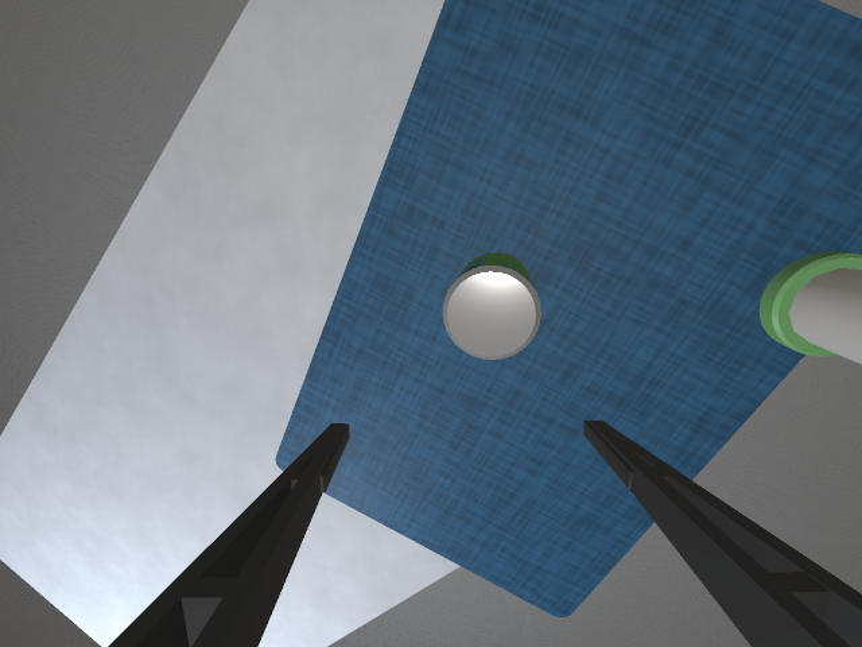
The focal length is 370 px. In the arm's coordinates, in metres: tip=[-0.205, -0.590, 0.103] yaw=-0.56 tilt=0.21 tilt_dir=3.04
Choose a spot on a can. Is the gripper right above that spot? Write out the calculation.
Can: pixel (492, 307)
Spot straight below the gripper: (488, 304)
Error right in the image ≈ 0.002 m
Error up in the image ≈ -0.002 m
Image right, in the arm's axes = (cos(yaw), sin(yaw)) = (cos(-0.56), sin(-0.56)) = (0.847, -0.531)
Image up, in the arm's axes = (-sin(yaw), cos(yaw)) = (0.531, 0.847)
Move = error right · image right + error up · image up = 0.002 · (0.847, -0.531) + (-0.002) · (0.531, 0.847) = (0.001, -0.003) m
Goal = tip + move = (-0.205, -0.590) + (0.001, -0.003) = (-0.204, -0.593) m
Length of the move = √(0.001² + (-0.003)²) = 0.003 m
Lined up (within 0.02 m)? 0.003 < 0.02, so yes
